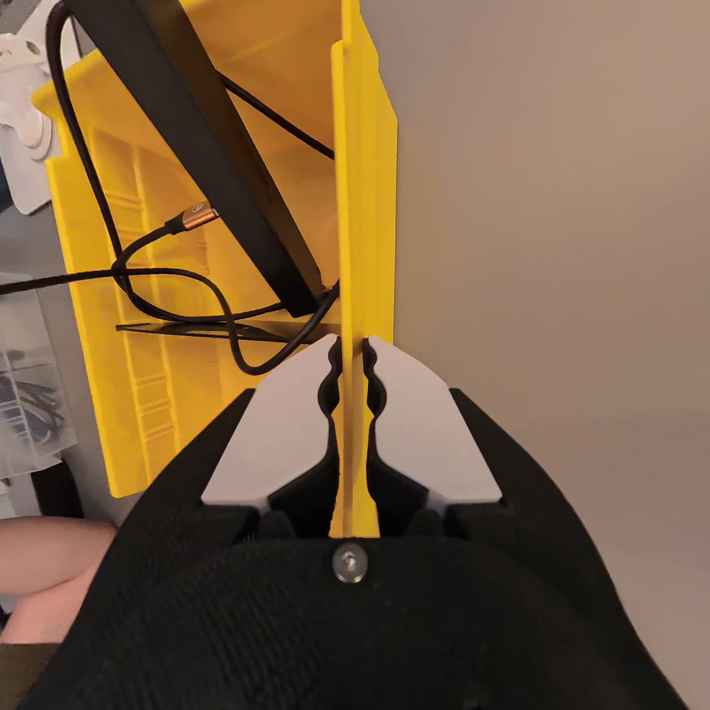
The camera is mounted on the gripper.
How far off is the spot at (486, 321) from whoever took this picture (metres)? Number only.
0.191
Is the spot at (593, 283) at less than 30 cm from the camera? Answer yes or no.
Yes
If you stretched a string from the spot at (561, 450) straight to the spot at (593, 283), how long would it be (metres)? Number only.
0.102
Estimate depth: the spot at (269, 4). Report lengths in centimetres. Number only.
12.5
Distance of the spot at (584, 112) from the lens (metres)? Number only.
0.152
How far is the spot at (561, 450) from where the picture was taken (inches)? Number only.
7.4
